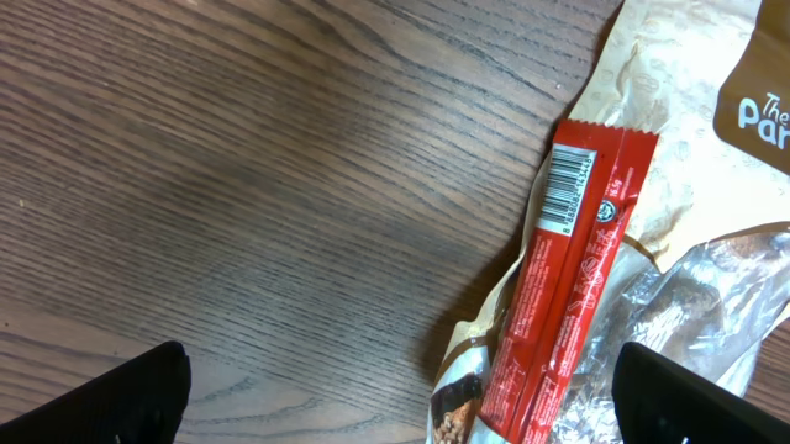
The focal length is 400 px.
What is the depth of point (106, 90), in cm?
14.5
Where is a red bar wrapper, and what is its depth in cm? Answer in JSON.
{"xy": [590, 195], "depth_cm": 14.4}
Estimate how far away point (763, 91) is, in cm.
14.1
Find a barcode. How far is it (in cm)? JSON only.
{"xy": [572, 159], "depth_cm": 14.9}
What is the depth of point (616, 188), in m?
0.141
